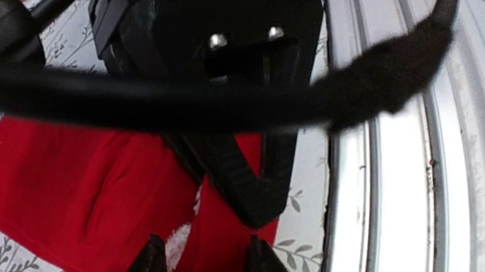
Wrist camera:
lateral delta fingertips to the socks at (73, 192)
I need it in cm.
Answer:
From here, 6.2 centimeters left.
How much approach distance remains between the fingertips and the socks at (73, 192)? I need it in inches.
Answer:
Something like 1.4 inches.
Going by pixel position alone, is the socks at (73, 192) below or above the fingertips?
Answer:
The socks at (73, 192) appears above the fingertips in the photo.
